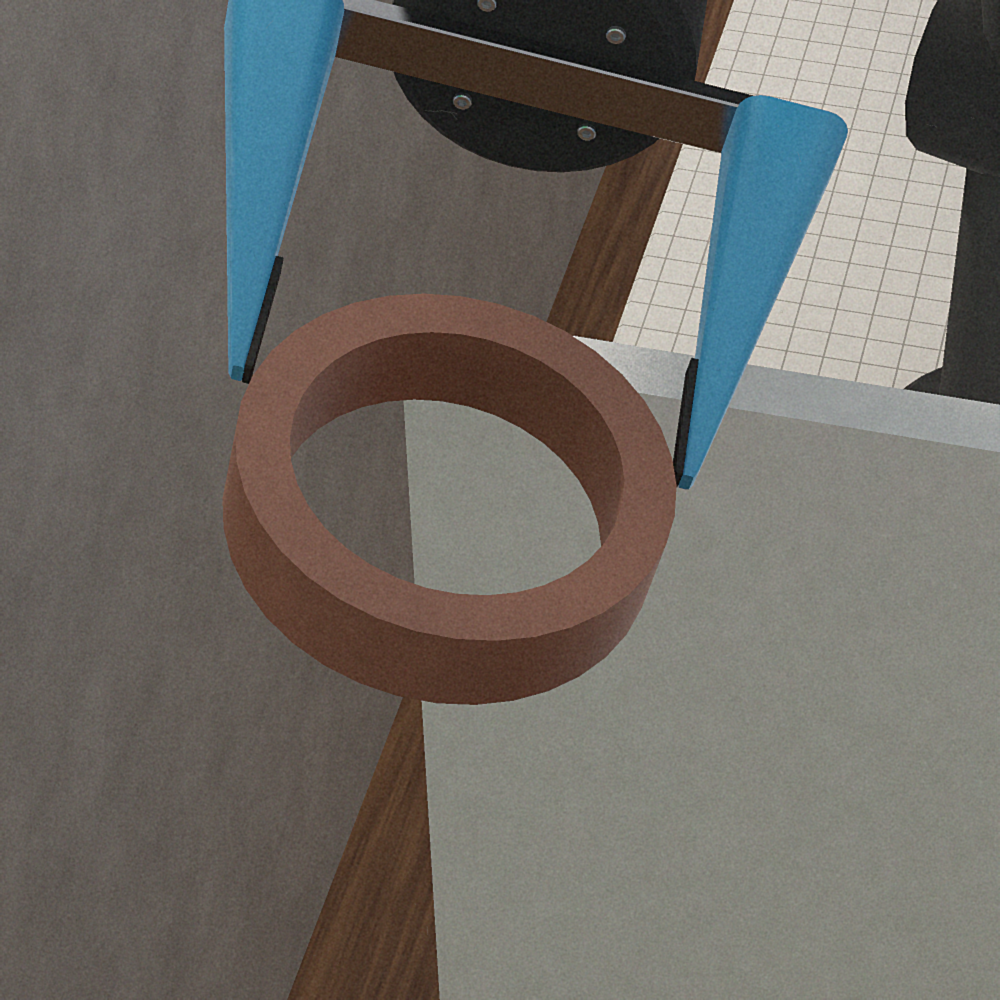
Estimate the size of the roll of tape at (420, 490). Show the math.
Actual size ≈ 9.8 cm
Edges: (236, 429), (656, 569)
Size in the image = √((656 − 236)² + (569 − 429)²) = 443 px
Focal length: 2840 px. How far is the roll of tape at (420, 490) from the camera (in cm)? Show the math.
Depth = focal length × actual size / size in the image = 2840 × 9.8 / 443 = 62.8 cm
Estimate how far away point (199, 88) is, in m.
1.33
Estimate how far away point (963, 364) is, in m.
1.02
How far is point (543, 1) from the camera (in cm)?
72.4
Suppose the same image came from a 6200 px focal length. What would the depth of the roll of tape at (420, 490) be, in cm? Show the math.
Depth = focal length × actual size / size in the image = 6200 × 9.8 / 443 = 137.2 cm
